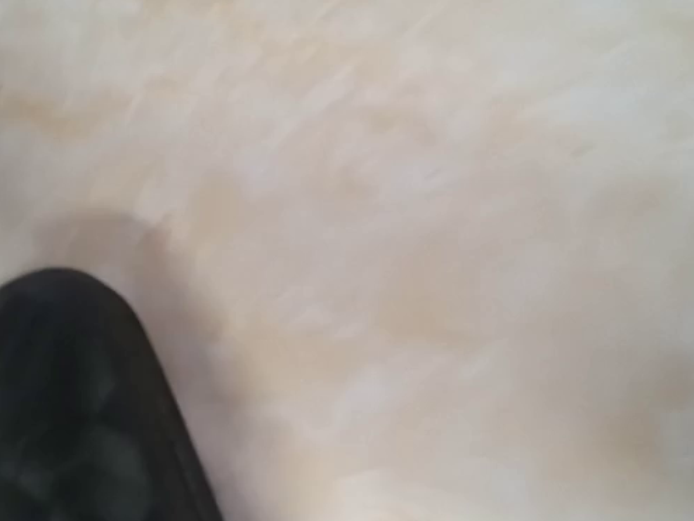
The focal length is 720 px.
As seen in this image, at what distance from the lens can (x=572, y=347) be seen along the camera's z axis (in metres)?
0.168

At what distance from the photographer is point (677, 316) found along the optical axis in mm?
165

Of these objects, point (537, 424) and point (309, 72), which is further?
point (309, 72)

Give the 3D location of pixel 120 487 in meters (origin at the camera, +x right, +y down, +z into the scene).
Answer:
(-0.050, 0.050, 0.150)

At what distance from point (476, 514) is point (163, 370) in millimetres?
88

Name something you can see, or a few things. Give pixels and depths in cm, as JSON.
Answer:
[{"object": "case", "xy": [70, 461], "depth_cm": 15.2}]

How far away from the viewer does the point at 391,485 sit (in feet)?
0.556

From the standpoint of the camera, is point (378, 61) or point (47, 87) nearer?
point (378, 61)

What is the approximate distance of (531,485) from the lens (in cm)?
16.3

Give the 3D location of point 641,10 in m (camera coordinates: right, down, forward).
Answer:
(0.080, -0.068, 0.182)

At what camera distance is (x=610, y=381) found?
0.165 metres

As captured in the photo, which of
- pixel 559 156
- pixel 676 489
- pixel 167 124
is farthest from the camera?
pixel 167 124

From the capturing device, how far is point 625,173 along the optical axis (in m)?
0.174

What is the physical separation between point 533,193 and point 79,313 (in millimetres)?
116

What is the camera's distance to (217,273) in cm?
19.0

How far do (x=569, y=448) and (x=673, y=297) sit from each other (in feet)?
0.146

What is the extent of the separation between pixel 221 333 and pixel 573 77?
115 mm

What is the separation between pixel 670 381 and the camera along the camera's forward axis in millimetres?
162
